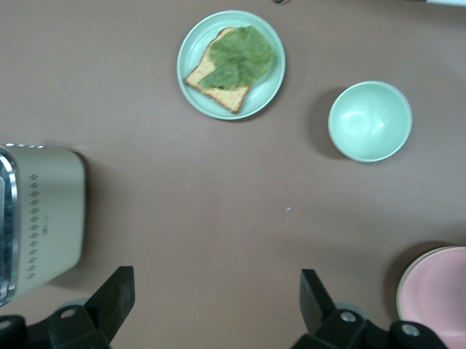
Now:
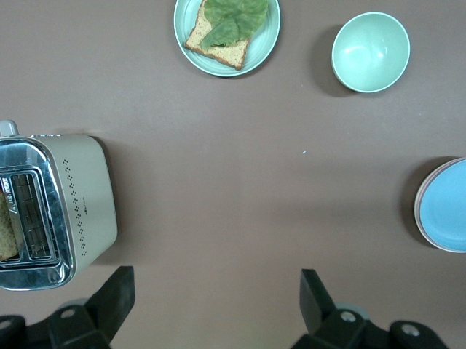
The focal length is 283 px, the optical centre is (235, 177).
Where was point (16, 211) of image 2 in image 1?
out of view
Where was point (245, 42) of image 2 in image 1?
[245, 88]
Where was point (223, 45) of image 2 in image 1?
[223, 88]
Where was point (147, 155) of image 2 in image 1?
[127, 182]
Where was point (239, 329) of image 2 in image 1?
out of view
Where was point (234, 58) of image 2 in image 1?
[231, 102]
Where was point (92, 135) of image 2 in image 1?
[78, 152]
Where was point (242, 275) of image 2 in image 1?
[202, 327]
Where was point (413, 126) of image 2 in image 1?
[406, 203]
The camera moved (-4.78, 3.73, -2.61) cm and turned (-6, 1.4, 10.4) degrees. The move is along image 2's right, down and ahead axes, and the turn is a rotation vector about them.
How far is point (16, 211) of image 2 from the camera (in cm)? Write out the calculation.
In image 1: out of view, so can't triangulate
Depth by eye ≈ 44.3 cm
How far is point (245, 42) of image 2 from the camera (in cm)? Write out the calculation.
In image 1: (245, 88)
Lens distortion: small
Corrected for the turn = (245, 88) rotated by (6, -1.4, -10.4) degrees = (219, 55)
Parallax in x = 219 − 245 = -26 px
Pixels from centre = 219 − 235 = -16 px
Depth = (focal length × move right − pixels from centre × move ahead) / parallax = (283 × (-4.78) − (-16) × (-2.61)) / (-26) = (-1352.74 − 41.76) / (-26) = -1394.5 / (-26) = 53.6 cm
